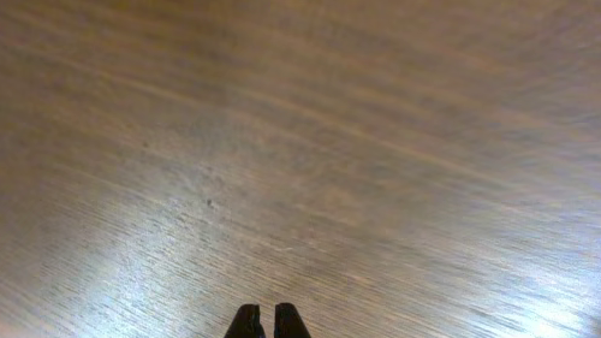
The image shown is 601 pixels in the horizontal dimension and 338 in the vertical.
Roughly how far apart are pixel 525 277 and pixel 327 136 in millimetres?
78

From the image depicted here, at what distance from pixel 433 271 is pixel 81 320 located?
0.603ft

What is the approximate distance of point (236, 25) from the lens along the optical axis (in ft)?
0.401

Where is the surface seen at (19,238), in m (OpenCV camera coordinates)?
(-0.145, 0.036, 0.189)

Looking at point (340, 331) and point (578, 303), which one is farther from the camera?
point (340, 331)

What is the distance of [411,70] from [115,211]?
0.130 metres

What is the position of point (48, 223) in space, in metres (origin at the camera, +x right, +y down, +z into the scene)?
(-0.122, 0.026, 0.178)

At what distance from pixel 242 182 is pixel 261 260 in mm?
34

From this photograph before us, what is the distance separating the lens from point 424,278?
137mm

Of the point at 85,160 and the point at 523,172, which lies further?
the point at 85,160

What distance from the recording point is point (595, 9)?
0.327ft

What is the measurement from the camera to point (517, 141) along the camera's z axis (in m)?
0.114

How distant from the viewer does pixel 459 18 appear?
0.107 metres

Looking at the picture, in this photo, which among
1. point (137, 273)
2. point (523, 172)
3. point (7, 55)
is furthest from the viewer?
point (137, 273)

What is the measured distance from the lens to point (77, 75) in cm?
14.3

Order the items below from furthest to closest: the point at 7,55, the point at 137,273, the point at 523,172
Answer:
the point at 137,273, the point at 7,55, the point at 523,172

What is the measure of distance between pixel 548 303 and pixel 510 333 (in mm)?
17

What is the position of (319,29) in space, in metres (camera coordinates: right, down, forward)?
(0.005, -0.041, 0.117)

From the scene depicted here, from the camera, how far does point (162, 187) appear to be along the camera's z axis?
0.152 metres

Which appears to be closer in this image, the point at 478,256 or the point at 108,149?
the point at 478,256

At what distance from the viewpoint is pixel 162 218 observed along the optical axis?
158 mm

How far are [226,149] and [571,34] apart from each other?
104mm

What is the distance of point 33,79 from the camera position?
15.0 cm
